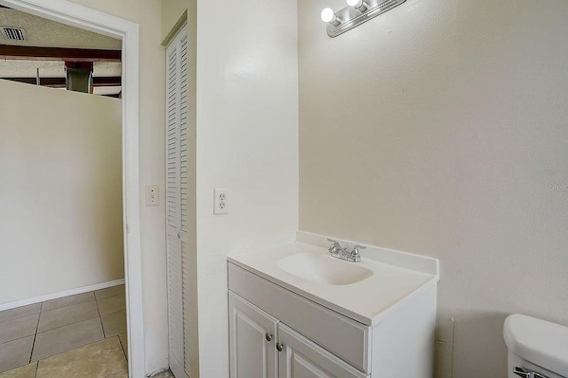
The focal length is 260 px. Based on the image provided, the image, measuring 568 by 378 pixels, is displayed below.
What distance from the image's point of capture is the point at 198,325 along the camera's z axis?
123 cm

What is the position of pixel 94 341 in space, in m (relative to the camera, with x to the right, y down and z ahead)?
(-1.42, 1.15, 1.97)

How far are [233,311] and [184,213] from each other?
1.86 ft

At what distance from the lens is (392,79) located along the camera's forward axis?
1.17m

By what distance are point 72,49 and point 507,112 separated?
129 inches

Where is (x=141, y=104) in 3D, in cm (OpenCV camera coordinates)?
(-86, -51, 158)

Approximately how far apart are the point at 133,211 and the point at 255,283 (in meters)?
0.91

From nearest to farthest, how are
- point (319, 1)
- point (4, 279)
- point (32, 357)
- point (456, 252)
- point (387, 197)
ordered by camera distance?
point (456, 252) < point (387, 197) < point (319, 1) < point (32, 357) < point (4, 279)

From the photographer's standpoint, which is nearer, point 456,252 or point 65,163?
point 456,252

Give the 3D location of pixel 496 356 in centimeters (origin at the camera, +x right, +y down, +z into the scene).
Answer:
(75, 59, 90)

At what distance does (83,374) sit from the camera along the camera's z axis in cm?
163

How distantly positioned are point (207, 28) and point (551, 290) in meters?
1.66

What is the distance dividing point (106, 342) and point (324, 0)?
9.03 ft

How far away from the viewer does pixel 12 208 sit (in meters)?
2.46

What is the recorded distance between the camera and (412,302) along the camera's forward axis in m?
0.90

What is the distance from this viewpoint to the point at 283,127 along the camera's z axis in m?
1.54

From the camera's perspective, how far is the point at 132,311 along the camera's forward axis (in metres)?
1.56

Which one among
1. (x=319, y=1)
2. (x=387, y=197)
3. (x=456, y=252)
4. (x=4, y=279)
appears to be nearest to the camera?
(x=456, y=252)

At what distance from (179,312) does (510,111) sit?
1.79 m

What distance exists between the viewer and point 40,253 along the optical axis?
8.59 feet

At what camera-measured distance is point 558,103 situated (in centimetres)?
77

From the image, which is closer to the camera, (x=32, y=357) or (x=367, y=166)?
(x=367, y=166)

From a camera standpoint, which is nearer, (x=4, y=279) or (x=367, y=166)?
(x=367, y=166)
